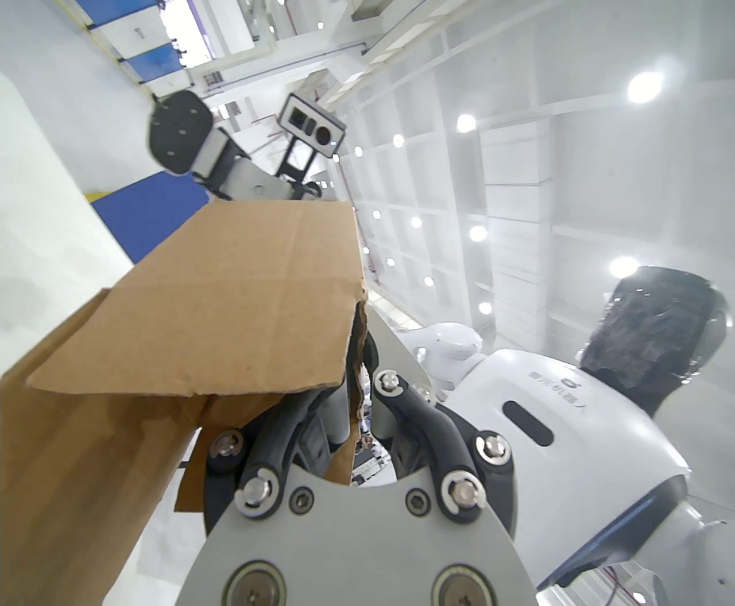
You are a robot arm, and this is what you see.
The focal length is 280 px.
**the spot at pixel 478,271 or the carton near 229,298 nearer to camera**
The carton near 229,298.

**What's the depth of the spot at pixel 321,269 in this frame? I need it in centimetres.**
9.7 cm.

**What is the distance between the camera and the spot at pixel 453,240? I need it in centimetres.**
533.7 cm.

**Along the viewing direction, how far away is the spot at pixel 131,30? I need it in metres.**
3.389 m.

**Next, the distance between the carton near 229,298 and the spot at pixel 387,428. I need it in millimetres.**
64 mm.

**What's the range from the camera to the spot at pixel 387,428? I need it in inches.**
3.4 in.

